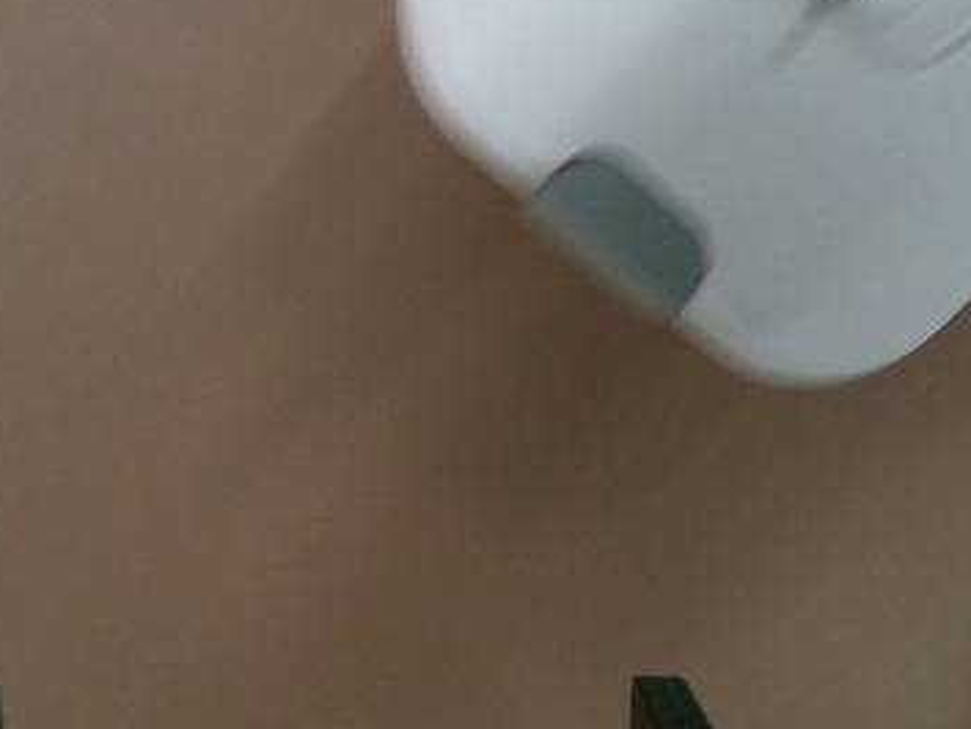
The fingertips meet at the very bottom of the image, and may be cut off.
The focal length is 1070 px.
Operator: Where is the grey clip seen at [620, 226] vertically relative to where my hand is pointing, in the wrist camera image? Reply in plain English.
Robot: 7.0 centimeters up in the wrist view.
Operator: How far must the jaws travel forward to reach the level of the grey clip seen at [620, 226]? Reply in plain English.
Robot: Roughly 19.4 centimeters ahead of the tips.
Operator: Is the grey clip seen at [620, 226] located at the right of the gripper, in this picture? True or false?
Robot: True.
